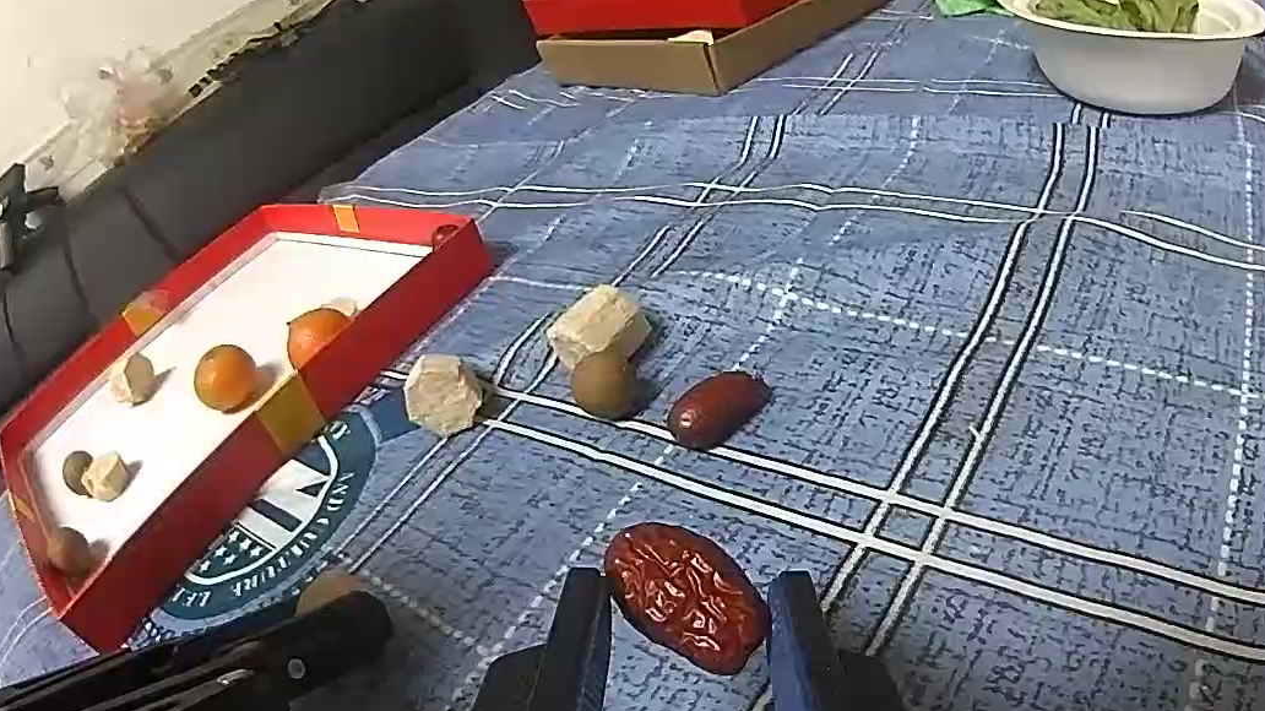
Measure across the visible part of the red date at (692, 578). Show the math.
Real size ≈ 1.9 cm
Endpoints: (658, 643), (712, 542)
Apparent size = sqrt((712 - 658)^2 + (643 - 542)^2) = 115 px
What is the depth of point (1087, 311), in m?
0.216
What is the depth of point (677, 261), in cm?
30.8
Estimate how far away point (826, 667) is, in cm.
8.8
